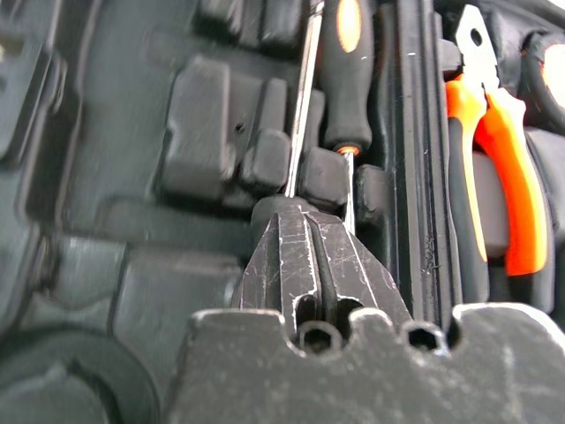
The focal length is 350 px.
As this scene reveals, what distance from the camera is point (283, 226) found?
0.283ft

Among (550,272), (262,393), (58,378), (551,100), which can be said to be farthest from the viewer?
(551,100)

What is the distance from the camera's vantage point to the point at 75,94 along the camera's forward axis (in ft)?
0.393

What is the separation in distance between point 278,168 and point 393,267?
5.4 cm

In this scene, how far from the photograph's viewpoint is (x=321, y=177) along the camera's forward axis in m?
0.124

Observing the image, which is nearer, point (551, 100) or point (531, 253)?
point (531, 253)

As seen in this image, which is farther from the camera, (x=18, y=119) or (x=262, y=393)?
(x=18, y=119)

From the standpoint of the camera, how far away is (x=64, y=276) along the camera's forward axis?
0.329 ft

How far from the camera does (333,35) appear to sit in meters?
0.143

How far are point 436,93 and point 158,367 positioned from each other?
0.145 metres

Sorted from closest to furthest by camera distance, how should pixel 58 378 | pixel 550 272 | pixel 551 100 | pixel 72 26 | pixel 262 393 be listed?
1. pixel 262 393
2. pixel 58 378
3. pixel 72 26
4. pixel 550 272
5. pixel 551 100

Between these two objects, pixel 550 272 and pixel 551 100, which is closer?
pixel 550 272

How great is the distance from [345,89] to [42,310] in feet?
0.411

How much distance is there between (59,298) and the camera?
0.321 ft

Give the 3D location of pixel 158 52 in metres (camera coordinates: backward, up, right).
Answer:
(-0.138, 0.062, -0.048)

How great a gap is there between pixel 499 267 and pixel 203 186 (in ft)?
0.421

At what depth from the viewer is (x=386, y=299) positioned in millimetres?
64

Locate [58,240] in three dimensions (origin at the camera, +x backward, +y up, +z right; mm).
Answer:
(-102, -9, -65)

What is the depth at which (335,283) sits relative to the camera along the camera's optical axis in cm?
6.6

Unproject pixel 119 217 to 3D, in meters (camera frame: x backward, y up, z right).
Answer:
(-0.117, -0.003, -0.054)

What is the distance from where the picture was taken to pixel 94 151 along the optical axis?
0.120 metres

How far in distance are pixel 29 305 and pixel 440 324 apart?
0.124 m

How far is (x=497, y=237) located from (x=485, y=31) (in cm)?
10.5
